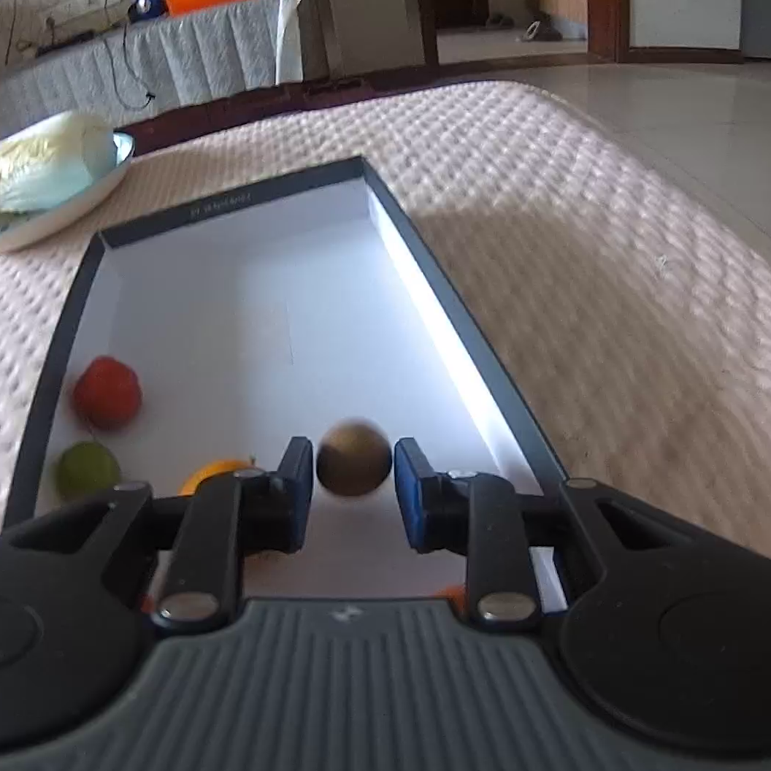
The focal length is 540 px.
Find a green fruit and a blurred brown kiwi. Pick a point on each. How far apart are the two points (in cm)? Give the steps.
Green fruit: at (87, 470), depth ≈ 18.4 cm
Blurred brown kiwi: at (354, 458), depth ≈ 13.4 cm
Gap in the image plane ≈ 10.4 cm
Depth gap = 18.4 - 13.4 = 5.0 cm
Distance = √(gap in the image plane² + depth gap²) = √(10.4² + 5.0²) = 11.5 cm
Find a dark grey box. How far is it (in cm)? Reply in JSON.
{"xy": [63, 339], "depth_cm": 23.0}
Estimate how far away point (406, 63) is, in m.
2.031
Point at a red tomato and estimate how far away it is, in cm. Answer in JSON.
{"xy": [108, 393], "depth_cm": 21.6}
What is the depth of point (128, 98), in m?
1.569
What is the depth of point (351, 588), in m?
0.158
